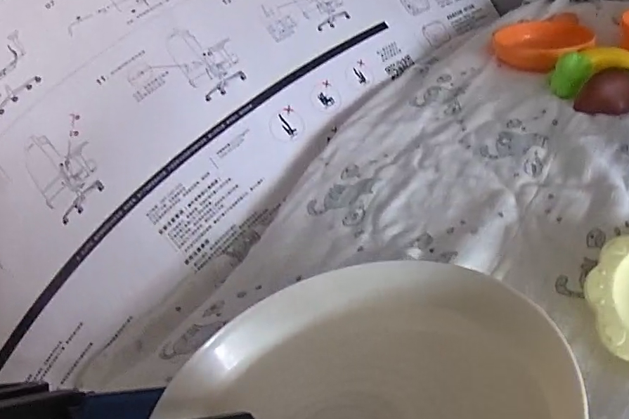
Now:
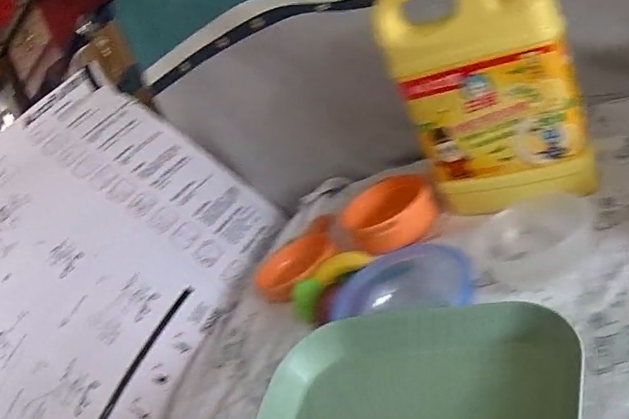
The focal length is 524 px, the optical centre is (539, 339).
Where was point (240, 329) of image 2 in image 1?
[453, 77]
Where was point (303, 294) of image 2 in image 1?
[573, 66]
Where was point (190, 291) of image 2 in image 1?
[385, 27]
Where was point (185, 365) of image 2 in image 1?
[360, 95]
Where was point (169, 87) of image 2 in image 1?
out of view
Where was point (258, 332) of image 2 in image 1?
[482, 87]
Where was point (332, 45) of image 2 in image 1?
out of view
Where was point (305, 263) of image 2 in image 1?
[552, 45]
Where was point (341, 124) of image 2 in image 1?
out of view
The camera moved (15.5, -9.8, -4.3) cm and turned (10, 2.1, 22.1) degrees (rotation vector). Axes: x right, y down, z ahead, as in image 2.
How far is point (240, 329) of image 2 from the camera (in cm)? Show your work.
In image 1: (453, 77)
Lens distortion: too large to triangulate
Depth by eye ~ 48.5 cm
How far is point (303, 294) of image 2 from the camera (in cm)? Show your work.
In image 1: (573, 66)
Lens distortion: too large to triangulate
Depth by eye ~ 43.7 cm
